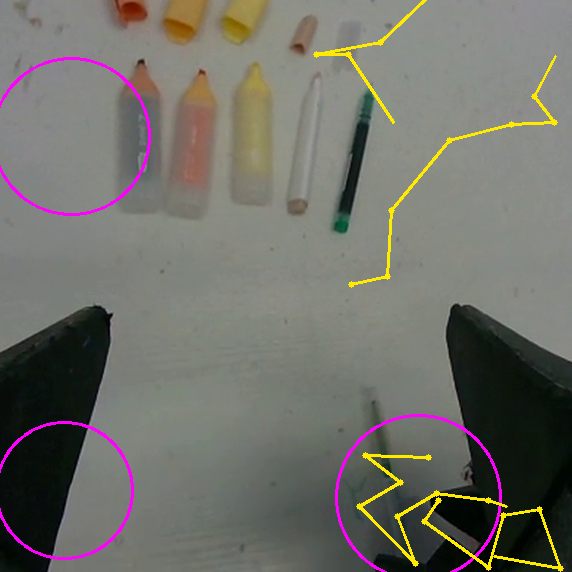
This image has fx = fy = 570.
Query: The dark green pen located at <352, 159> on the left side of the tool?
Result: nope
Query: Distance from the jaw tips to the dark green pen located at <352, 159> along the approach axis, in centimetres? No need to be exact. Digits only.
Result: 22
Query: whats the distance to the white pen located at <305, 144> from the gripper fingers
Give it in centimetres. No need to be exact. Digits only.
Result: 26
